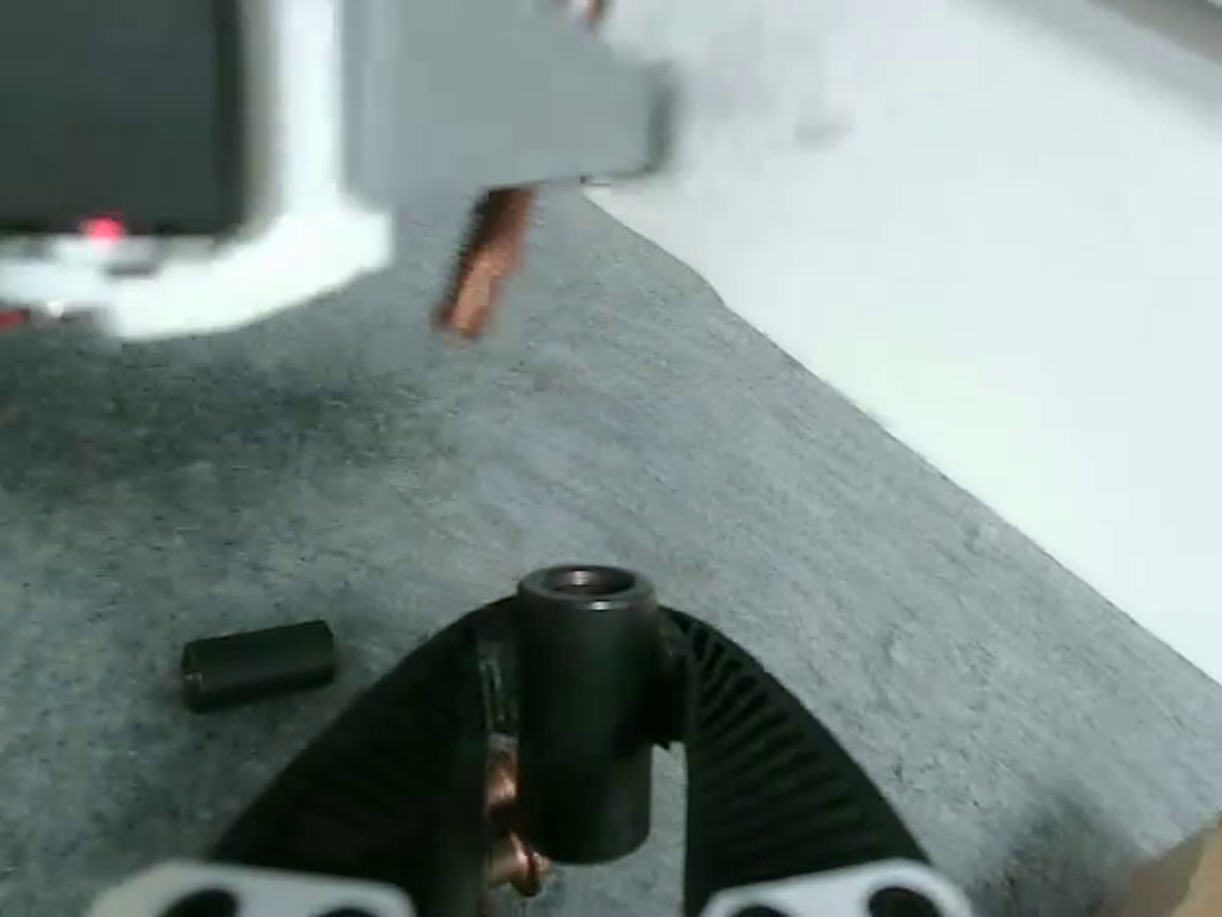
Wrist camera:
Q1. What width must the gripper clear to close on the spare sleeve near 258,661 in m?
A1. 0.016 meters.

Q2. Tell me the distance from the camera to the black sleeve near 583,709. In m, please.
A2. 0.109 meters.

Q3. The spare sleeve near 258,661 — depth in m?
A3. 0.211 meters.

